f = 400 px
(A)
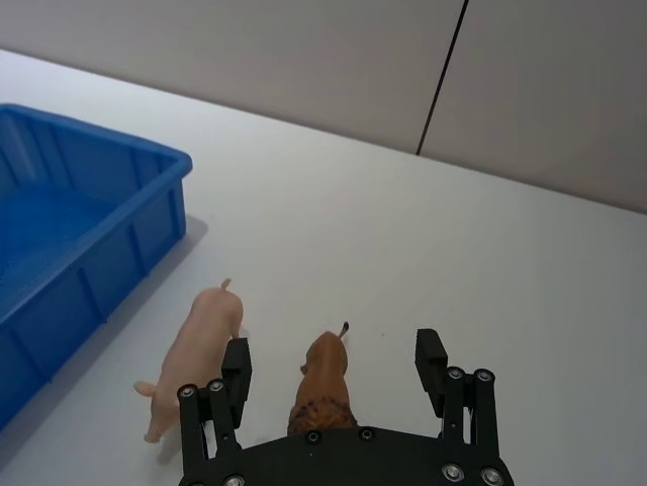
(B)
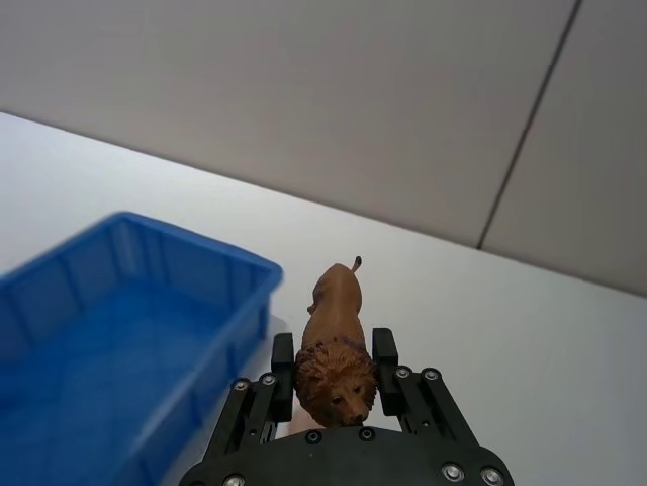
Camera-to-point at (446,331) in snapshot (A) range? 30.2 cm
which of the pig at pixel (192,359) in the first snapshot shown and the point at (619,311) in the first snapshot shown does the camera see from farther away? the point at (619,311) in the first snapshot shown
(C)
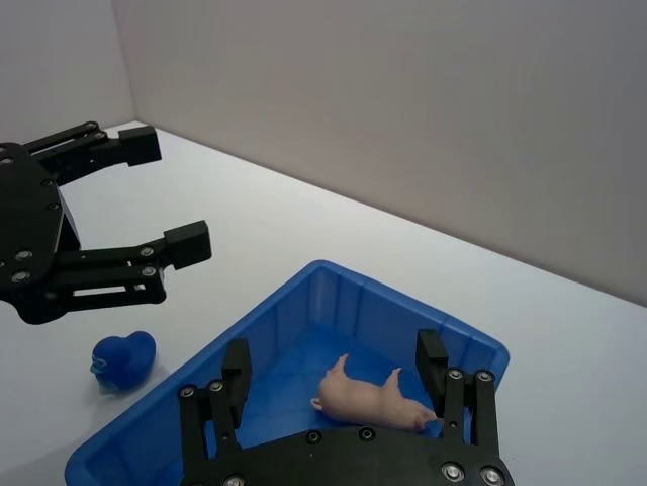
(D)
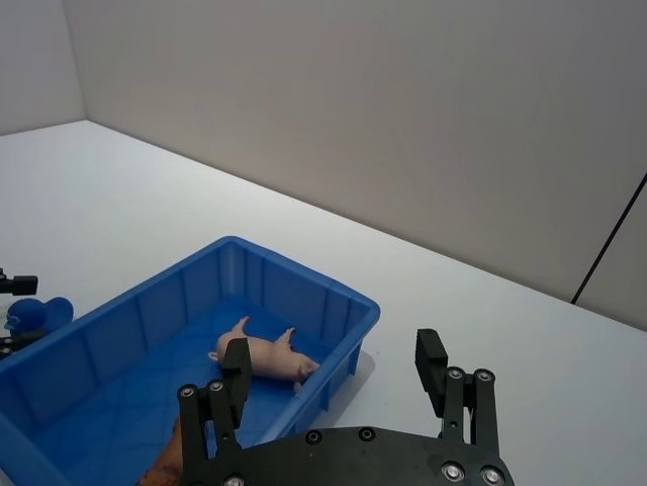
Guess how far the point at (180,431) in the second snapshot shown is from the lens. 25.8 cm
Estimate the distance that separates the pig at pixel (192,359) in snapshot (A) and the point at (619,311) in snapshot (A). 35.2 cm
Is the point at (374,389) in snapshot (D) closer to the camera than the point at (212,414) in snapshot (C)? no
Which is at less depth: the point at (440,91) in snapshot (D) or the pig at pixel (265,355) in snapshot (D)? the pig at pixel (265,355) in snapshot (D)
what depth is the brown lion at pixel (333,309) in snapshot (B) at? 16.9 cm
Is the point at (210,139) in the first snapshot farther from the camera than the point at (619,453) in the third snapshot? yes
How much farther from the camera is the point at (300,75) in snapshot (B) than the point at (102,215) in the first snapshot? 15.7 cm
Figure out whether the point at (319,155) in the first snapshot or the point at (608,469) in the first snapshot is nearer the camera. the point at (608,469) in the first snapshot
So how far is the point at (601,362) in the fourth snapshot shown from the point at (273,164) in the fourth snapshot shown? 51.3 cm
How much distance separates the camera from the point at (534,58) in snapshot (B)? 40.2 cm
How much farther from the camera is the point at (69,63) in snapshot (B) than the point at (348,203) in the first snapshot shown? 21.0 cm
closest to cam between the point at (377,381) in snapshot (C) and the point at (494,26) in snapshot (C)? the point at (377,381) in snapshot (C)
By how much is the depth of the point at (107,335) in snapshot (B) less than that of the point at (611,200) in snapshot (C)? 8.7 cm
